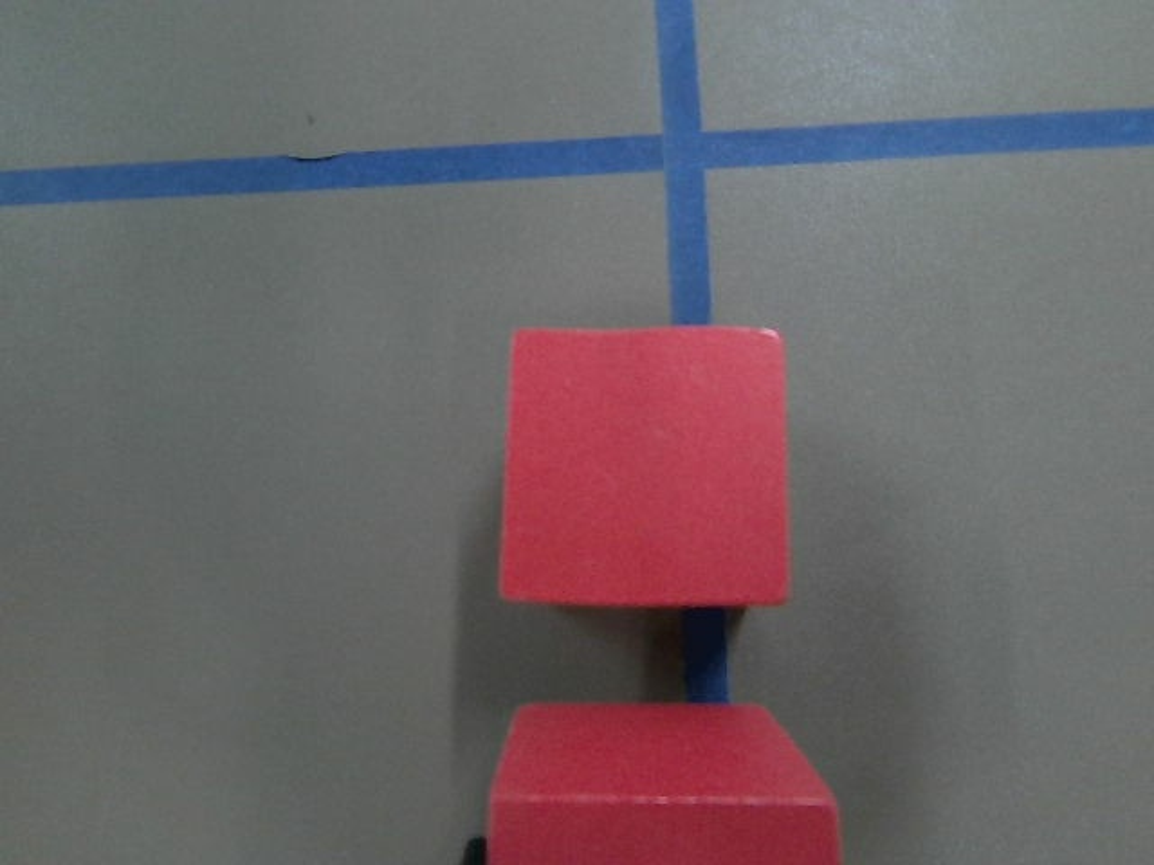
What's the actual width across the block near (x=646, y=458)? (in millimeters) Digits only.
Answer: 50
